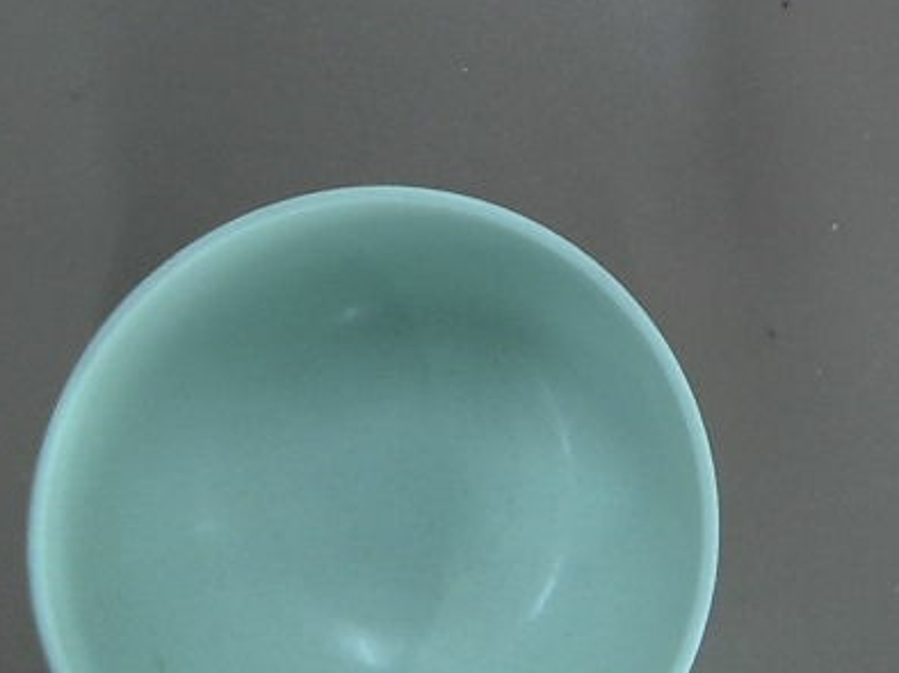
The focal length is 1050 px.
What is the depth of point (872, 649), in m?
0.265
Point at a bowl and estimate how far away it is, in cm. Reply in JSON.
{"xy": [373, 489], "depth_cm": 25.9}
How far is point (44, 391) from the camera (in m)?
0.262
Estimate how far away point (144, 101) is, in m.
0.269
